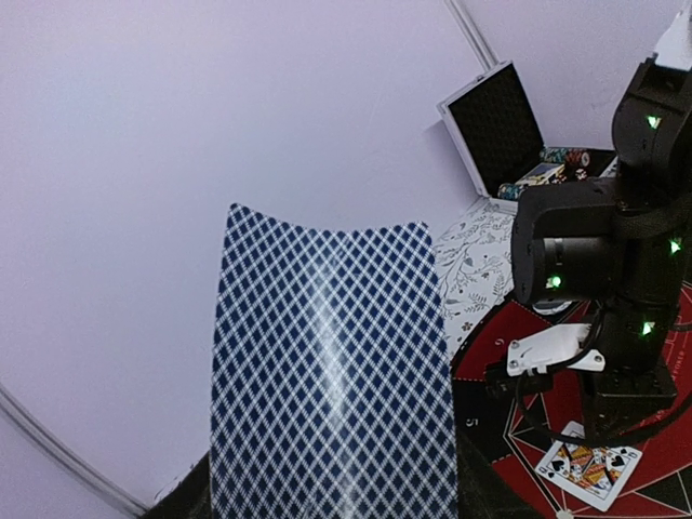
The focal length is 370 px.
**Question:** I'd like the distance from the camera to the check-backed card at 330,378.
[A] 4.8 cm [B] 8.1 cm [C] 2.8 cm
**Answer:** [B] 8.1 cm

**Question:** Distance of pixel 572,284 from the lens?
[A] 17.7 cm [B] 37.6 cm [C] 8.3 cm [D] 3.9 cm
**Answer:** [A] 17.7 cm

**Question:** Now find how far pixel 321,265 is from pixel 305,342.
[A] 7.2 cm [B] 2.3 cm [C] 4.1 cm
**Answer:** [B] 2.3 cm

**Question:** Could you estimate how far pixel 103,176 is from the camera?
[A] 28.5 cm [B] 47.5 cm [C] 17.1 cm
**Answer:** [B] 47.5 cm

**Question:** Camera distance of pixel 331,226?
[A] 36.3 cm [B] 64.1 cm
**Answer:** [B] 64.1 cm

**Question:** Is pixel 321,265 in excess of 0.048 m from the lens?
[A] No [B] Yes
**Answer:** [B] Yes

